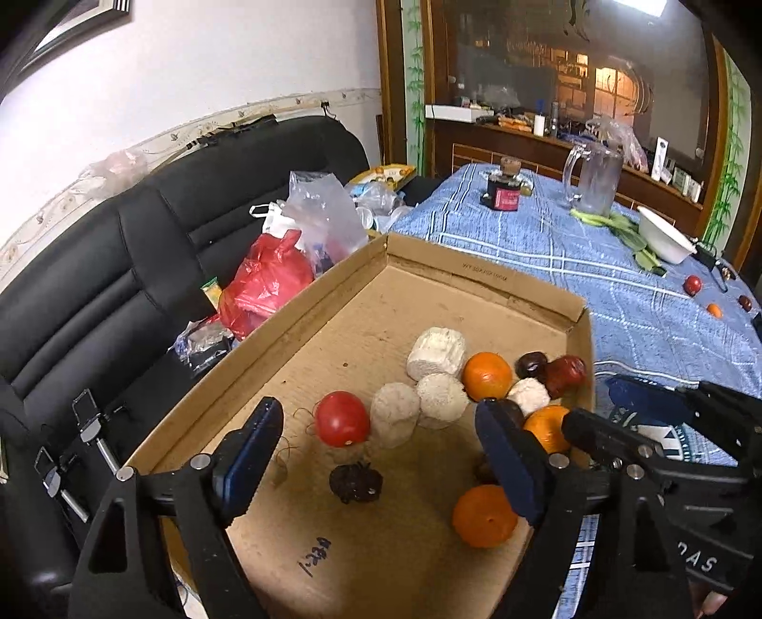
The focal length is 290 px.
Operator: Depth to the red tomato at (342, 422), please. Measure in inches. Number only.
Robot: 5.6
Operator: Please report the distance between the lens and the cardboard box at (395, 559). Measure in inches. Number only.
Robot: 4.3
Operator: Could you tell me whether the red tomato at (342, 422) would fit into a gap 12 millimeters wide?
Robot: nope
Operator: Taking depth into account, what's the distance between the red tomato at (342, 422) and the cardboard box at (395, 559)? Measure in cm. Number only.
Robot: 7.9
